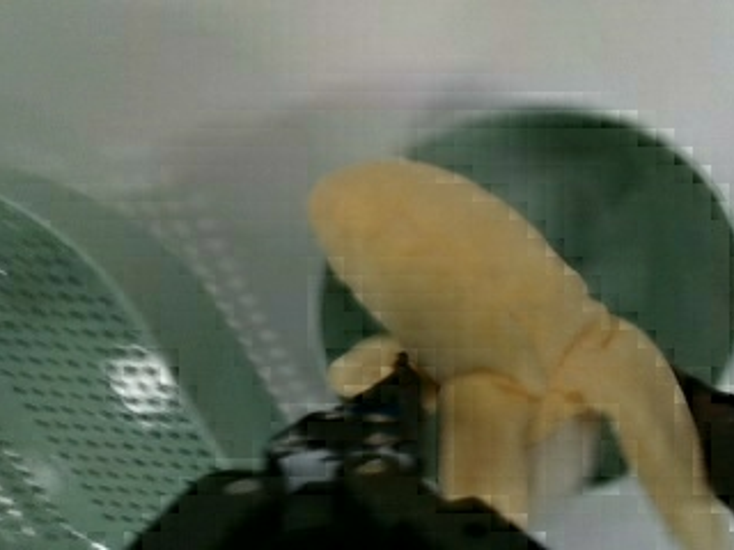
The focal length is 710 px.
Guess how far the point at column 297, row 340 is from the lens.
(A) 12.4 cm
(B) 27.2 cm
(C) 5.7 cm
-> (B)
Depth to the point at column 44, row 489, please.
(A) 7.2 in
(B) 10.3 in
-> (B)
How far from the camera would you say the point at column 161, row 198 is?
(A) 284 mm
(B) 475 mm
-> (A)
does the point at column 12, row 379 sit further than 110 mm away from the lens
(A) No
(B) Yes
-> (B)
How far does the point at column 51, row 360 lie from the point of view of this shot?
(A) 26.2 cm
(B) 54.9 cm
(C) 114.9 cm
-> (A)
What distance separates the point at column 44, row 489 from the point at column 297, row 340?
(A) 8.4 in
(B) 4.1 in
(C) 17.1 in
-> (B)
